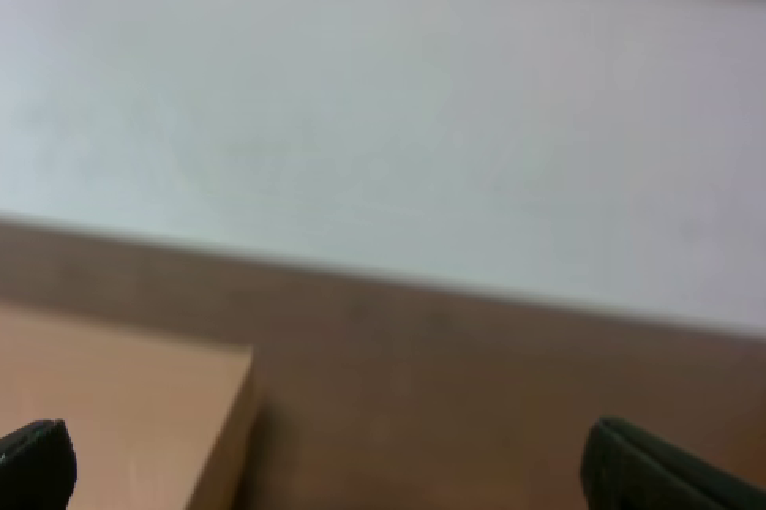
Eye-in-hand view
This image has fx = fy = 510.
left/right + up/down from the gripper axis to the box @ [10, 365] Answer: Move 0.172 metres left and 0.095 metres down.
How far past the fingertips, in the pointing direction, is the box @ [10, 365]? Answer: 0.164 metres.
